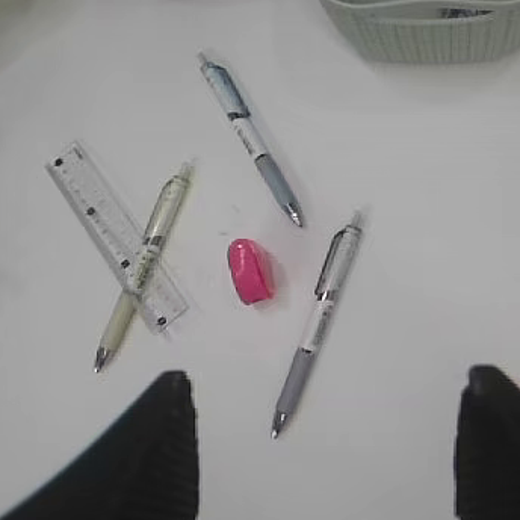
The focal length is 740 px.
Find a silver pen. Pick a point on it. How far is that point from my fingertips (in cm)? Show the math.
Where the fingertips would meet: at (322, 389), depth ~ 12.1 cm
Silver pen: at (342, 254), depth ~ 46.9 cm
Forward = object depth - fingertip depth = 46.9 - 12.1 = 34.8 cm
Right of the fingertips ~ 1.0 cm
Down from the fingertips ~ -1.2 cm
Total distance = sqrt(forward**2 + right**2 + down**2) = sqrt(34.8**2 + 1.0**2 + (-1.2)**2) = 34.8 cm
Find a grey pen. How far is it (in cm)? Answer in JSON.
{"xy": [224, 88], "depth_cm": 51.6}
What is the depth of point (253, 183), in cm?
50.3
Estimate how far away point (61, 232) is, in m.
0.52
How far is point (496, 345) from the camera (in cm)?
44.7
